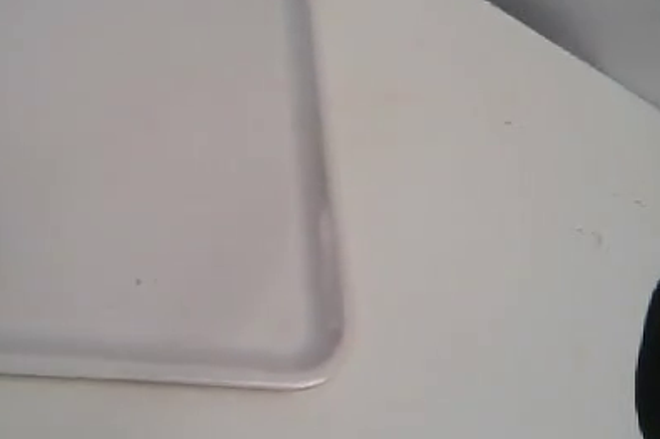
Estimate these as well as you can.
Say whether the white tray at column 96, row 151 is less than 10 cm from the pincer tips. True or false?
Answer:
false
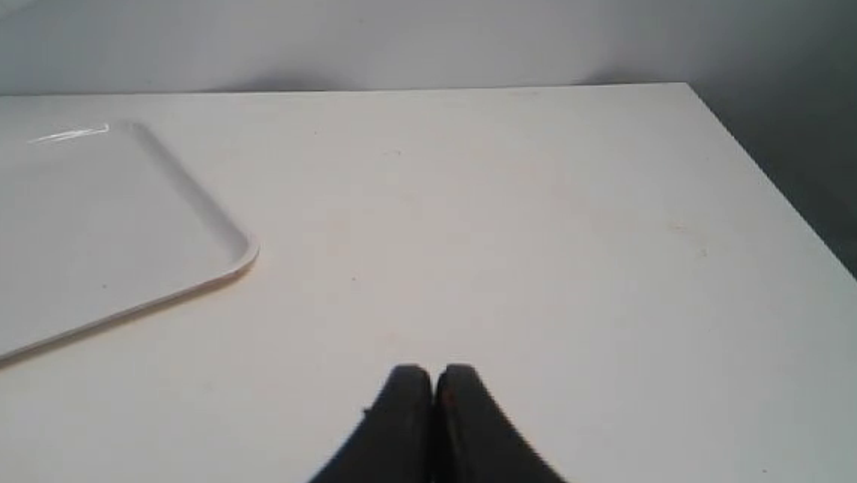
Say whether the white tray at column 74, row 228 is less than 60 cm from the pincer tips. True or false?
Answer:
true
